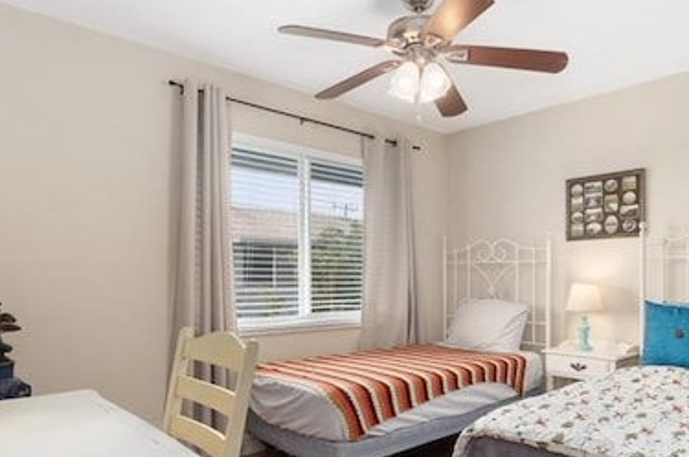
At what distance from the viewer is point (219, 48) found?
127 inches

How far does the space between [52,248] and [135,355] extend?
70 cm

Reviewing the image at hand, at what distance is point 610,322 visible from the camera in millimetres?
3446

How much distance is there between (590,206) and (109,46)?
3188 millimetres

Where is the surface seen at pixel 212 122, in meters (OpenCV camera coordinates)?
(-0.77, -0.61, 3.30)

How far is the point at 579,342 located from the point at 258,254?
2.31 meters

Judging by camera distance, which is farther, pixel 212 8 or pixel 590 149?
pixel 590 149

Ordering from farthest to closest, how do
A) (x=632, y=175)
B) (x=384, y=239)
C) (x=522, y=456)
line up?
1. (x=384, y=239)
2. (x=632, y=175)
3. (x=522, y=456)

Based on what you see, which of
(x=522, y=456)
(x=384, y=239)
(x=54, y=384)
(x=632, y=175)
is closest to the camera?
(x=522, y=456)

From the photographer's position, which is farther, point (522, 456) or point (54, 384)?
point (54, 384)

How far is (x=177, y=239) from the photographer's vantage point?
3.18 meters

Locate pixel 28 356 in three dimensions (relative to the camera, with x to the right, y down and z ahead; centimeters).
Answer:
(-154, 65, 268)

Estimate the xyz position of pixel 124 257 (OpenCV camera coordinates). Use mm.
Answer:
(-1201, 184, 3021)

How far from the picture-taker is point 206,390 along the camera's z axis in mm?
1601

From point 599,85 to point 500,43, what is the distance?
1094mm

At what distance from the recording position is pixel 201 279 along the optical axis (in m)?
3.16

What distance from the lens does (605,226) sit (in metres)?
3.51

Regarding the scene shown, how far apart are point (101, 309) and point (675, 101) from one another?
368cm

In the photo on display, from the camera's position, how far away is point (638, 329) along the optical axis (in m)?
3.29

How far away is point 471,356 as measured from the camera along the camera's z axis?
135 inches

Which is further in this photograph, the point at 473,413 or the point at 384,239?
the point at 384,239

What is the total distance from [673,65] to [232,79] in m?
2.76

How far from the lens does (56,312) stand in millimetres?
2779
